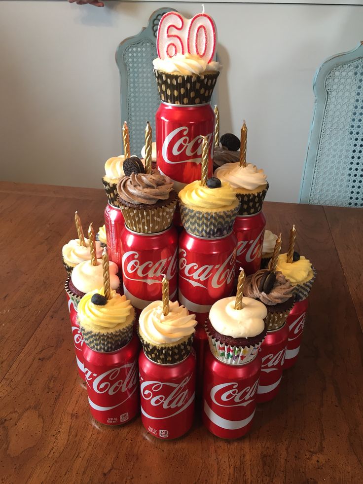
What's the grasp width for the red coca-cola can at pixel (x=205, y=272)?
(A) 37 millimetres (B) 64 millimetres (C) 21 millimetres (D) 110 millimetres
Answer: B
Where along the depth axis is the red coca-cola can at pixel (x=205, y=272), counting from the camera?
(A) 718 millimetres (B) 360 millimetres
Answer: A
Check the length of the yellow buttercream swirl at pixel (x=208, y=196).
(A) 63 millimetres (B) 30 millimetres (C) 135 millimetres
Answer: A
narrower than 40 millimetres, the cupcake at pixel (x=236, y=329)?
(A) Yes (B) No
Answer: B
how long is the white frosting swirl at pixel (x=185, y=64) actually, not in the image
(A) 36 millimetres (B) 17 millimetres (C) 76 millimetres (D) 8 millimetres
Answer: C
